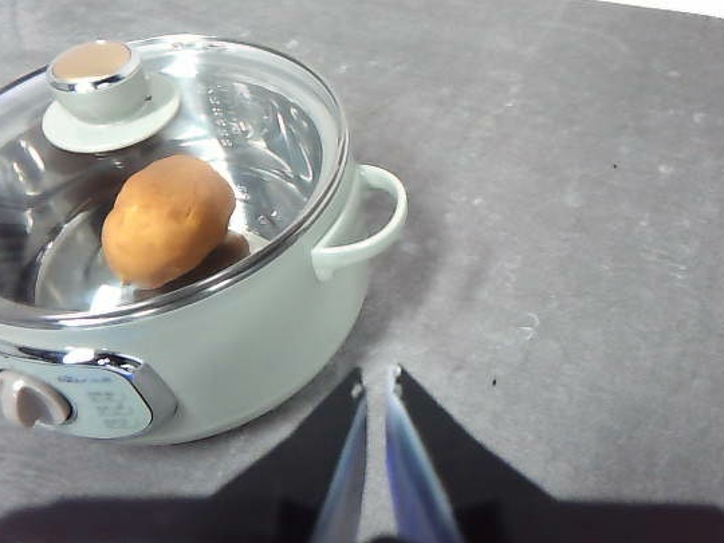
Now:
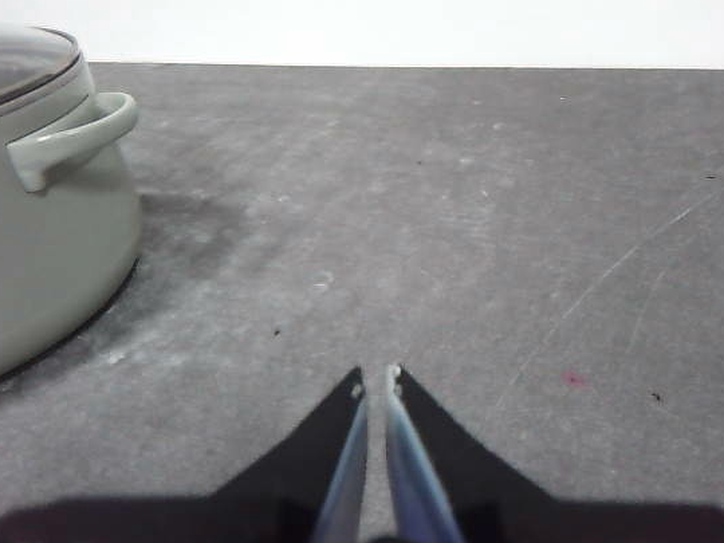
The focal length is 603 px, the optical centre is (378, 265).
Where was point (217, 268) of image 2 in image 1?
[428, 292]
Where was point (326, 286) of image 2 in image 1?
[533, 331]
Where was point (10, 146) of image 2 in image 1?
[313, 251]
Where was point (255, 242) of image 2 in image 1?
[458, 260]
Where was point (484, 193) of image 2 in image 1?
[686, 224]
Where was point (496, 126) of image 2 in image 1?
[697, 118]
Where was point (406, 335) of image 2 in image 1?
[616, 408]
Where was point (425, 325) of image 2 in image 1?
[633, 397]
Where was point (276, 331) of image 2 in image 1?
[494, 381]
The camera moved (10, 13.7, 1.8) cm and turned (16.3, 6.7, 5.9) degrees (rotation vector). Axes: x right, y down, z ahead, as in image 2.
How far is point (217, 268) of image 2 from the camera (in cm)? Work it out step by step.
Match in image 1: (428, 292)
Lens distortion: small
With the camera's turn undone = (428, 292) rotated by (-16.3, -6.7, -5.9) degrees = (370, 469)
Disparity in y = 469 - 268 = 201 px
Pixels from centre = 469 - 265 = 204 px
Depth = (focal length * move down - pixels from centre * move ahead) / disparity = (603 * 13.7 - 204 * 1.8) / 201 = (8261.1 - 367.2) / 201 = 7893.9 / 201 = 39.3 cm
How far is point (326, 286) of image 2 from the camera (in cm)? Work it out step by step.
Match in image 1: (533, 331)
Lens distortion: small
With the camera's turn undone = (533, 331) rotated by (-16.3, -6.7, -5.9) degrees = (483, 497)
Disparity in y = 497 - 286 = 211 px
Pixels from centre = 497 - 265 = 232 px
Depth = (focal length * move down - pixels from centre * move ahead) / disparity = (603 * 13.7 - 232 * 1.8) / 211 = (8261.1 - 417.6) / 211 = 7843.5 / 211 = 37.2 cm
